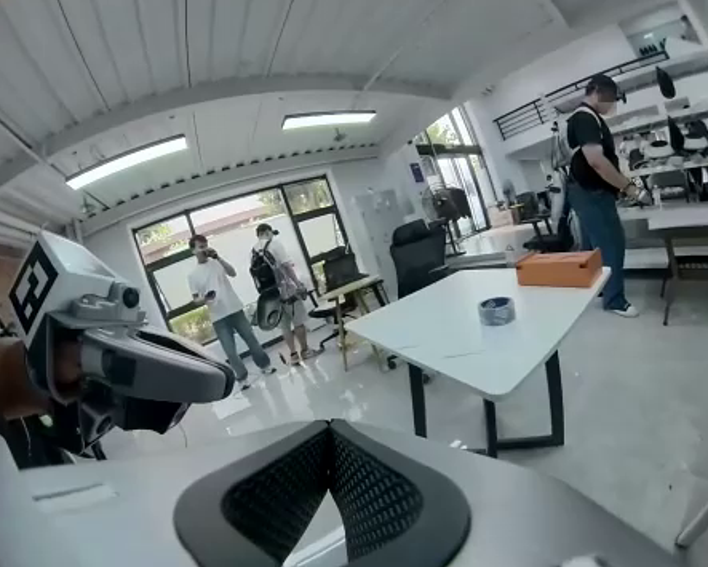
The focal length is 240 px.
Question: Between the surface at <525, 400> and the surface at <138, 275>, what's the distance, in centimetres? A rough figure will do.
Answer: They're about 465 centimetres apart.

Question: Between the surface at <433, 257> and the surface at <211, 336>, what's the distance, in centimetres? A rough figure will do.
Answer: They're about 367 centimetres apart.

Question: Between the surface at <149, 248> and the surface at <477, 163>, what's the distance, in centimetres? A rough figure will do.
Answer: They're about 731 centimetres apart.

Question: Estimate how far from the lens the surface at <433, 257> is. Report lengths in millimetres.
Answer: About 1854 millimetres.

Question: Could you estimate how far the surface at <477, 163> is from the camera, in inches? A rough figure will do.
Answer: Depth: 222 inches.

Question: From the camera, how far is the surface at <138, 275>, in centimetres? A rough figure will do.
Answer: It's 289 centimetres away.

